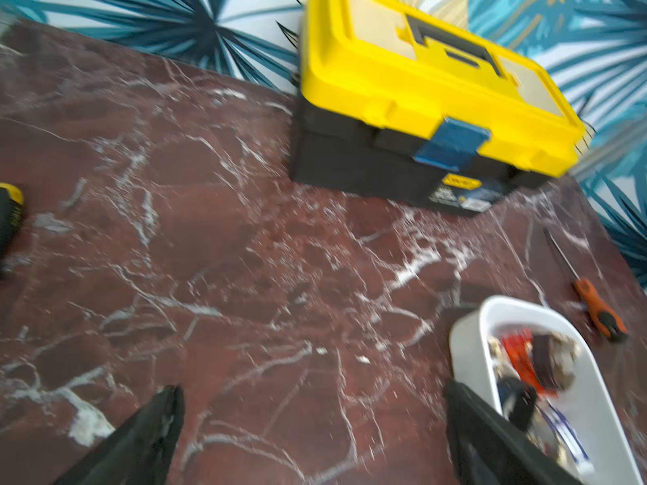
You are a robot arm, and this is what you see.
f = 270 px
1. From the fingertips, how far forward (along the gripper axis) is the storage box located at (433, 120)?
around 24cm
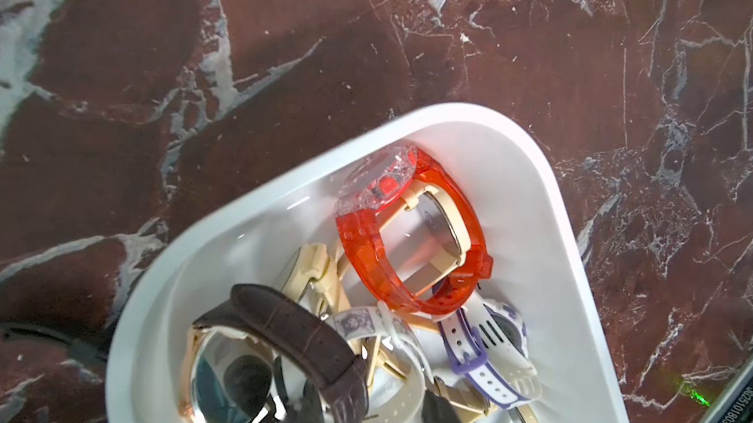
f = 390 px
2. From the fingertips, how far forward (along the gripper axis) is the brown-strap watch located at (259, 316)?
around 3cm
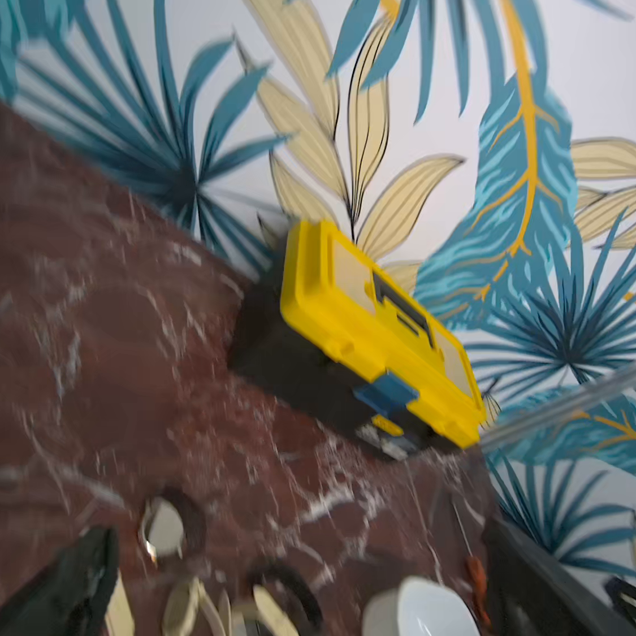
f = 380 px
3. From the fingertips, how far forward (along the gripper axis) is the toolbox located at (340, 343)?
around 31cm
